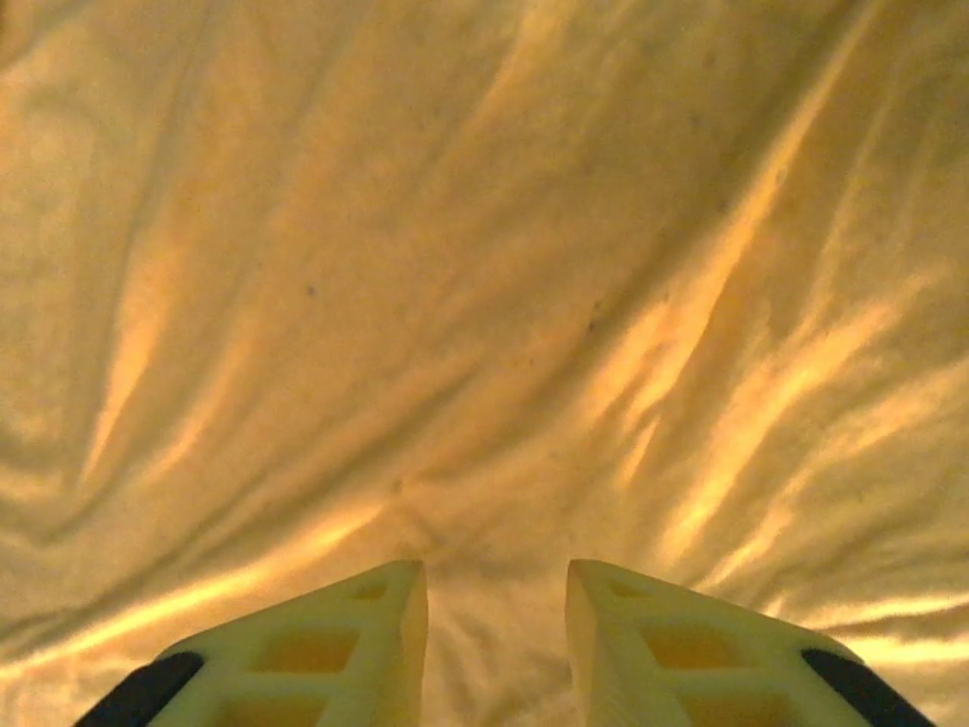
1. If the end effector should aim straight at the cloth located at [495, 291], what in-plane move is needed?
Right by 0.0 in and up by 0.4 in.
2. How far away along the pointing direction is the cloth from the gripper fingertips?
A. 1.3 in
B. 8.6 in
C. 2.5 in
D. 4.6 in
D
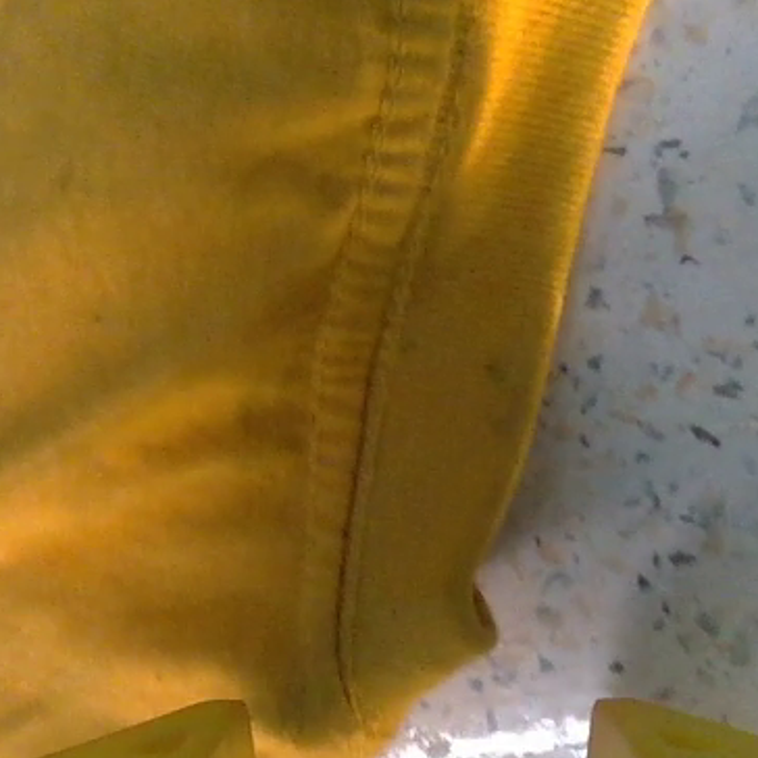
3. If the end effector should aim straight at the cloth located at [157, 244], what in-plane move is needed?
A. right by 1.2 in and down by 2.0 in
B. left by 1.2 in and up by 2.0 in
C. left by 1.2 in and down by 2.0 in
D. right by 1.2 in and up by 2.0 in
B
4. How far away along the pointing direction is the cloth from the gripper fingertips?
1.1 in.
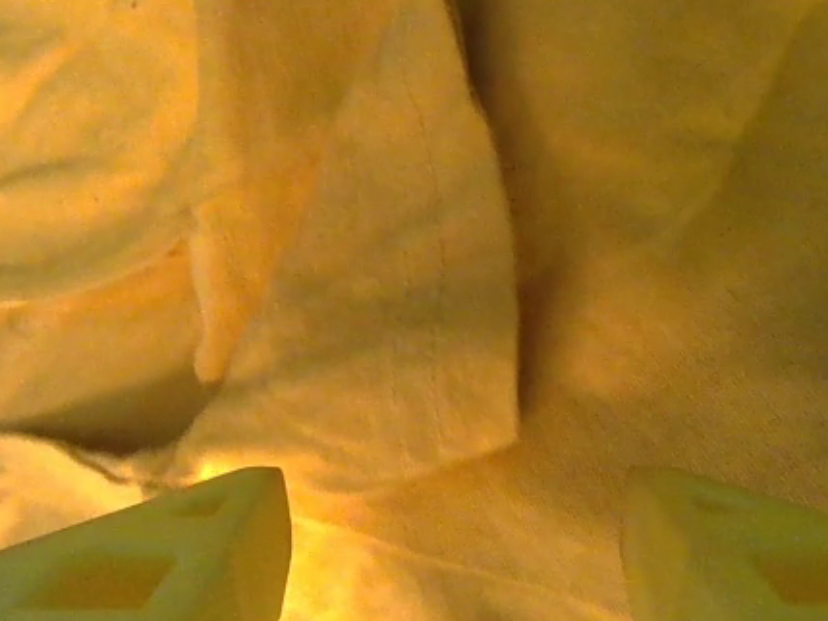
5. If the end effector should aim straight at the cloth located at [454, 139], what in-plane move is needed?
A. right by 0.0 in and up by 1.1 in
B. right by 0.0 in and down by 1.1 in
A
6. How far away along the pointing direction is the cloth located at [454, 139] from the gripper fingertips?
A. 1.1 in
B. 0.5 in
C. 2.2 in
D. 4.6 in
C
